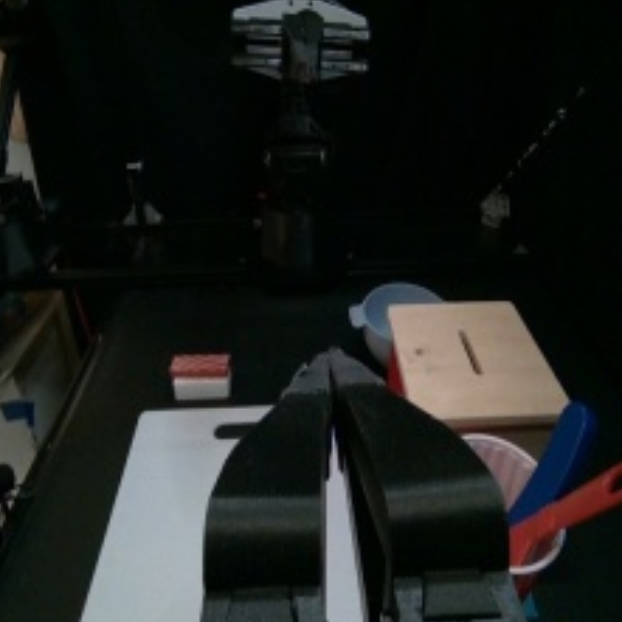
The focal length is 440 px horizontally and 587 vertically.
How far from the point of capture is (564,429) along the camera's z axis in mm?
326

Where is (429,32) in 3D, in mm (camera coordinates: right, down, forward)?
(218, -385, 816)

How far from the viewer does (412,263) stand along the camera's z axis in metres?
0.805

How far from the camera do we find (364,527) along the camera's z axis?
0.109 metres

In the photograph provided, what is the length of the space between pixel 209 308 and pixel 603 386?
0.591m

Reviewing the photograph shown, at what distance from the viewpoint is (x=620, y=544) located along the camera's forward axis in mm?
427

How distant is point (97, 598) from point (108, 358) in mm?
307

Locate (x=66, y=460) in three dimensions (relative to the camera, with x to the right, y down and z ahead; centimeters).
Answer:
(-28.6, 13.0, 50.6)

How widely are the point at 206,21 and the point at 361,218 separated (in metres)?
0.408

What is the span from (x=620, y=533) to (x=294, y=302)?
49.6 centimetres

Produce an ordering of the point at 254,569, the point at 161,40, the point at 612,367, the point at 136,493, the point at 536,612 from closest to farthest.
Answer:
1. the point at 254,569
2. the point at 536,612
3. the point at 136,493
4. the point at 612,367
5. the point at 161,40

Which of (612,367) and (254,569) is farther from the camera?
(612,367)

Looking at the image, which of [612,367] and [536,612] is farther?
[612,367]

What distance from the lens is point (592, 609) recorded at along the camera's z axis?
15.04 inches

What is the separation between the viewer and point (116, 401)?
57.7 cm

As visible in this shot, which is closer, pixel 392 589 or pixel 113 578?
pixel 392 589

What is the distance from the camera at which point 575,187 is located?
705 mm

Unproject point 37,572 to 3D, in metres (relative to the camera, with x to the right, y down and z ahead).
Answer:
(-0.259, 0.186, 0.409)

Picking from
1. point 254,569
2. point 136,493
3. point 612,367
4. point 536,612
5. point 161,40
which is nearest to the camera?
point 254,569

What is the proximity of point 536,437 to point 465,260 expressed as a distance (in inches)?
15.55

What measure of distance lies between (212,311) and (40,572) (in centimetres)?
38.4

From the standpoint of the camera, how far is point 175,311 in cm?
73.2

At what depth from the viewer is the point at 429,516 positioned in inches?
2.79
